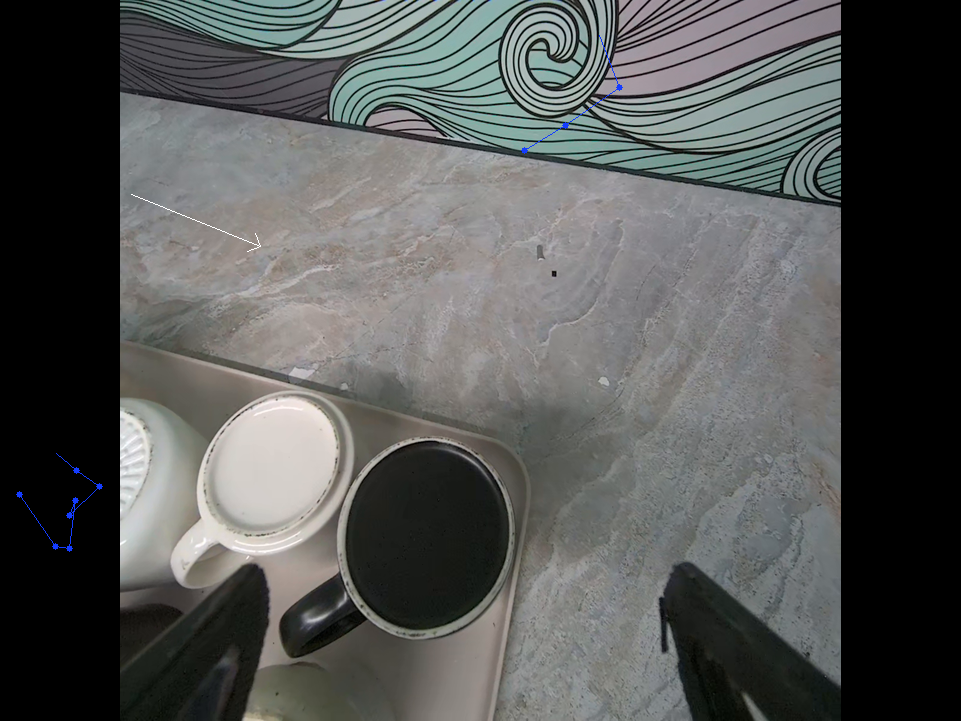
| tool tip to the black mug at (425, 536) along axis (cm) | 6.3 |
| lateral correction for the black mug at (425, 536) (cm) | left 1.5 |
